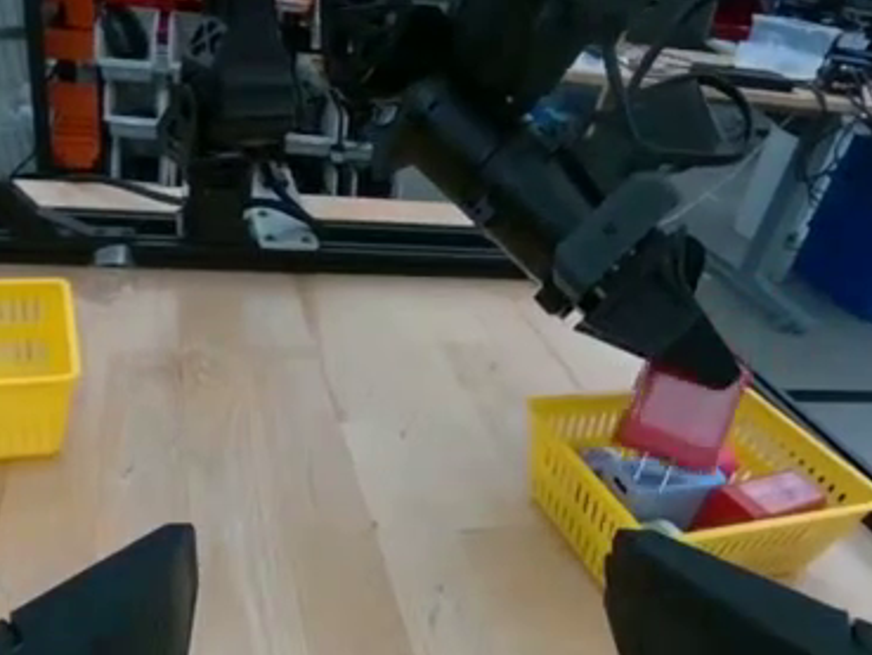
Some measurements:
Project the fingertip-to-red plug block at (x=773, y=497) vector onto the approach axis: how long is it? About 24.8 centimetres.
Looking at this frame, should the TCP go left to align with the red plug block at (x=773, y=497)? No.
